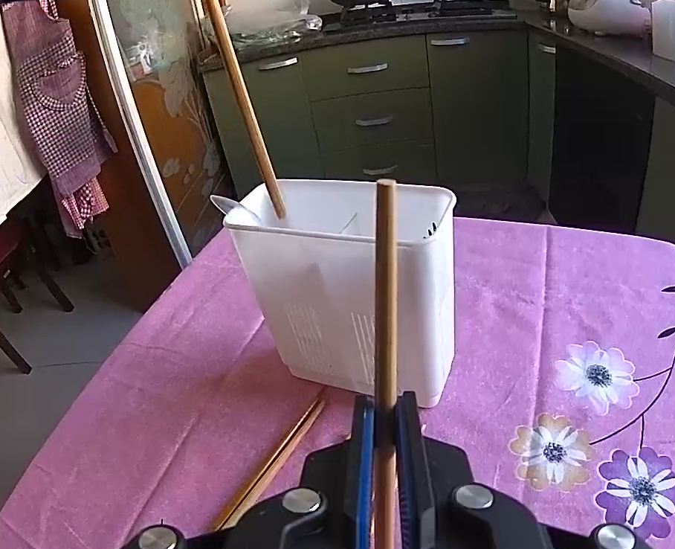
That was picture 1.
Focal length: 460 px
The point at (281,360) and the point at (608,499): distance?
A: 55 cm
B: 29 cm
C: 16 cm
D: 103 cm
B
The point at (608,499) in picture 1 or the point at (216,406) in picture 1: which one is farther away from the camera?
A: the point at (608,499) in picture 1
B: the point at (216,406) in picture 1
B
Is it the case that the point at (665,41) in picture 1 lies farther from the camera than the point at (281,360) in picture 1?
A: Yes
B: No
A
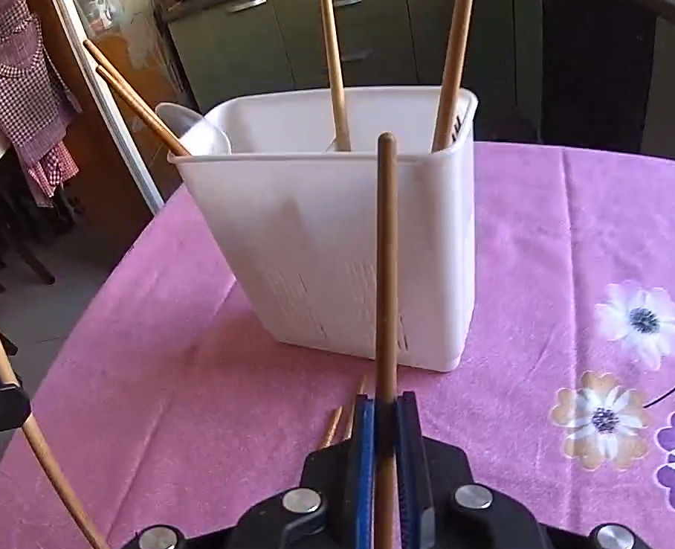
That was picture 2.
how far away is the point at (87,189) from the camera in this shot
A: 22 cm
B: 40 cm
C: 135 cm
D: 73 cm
C
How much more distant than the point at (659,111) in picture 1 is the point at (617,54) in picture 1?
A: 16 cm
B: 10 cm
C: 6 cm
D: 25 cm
A
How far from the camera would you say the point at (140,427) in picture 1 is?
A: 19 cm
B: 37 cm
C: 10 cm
B
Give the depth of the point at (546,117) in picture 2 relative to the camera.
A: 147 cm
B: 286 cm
A
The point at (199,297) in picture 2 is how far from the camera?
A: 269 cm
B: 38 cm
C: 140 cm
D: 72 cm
B
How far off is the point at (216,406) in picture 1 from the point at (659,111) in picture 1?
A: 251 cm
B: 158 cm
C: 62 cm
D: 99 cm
D
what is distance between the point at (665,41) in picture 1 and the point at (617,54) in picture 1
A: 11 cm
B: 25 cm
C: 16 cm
C
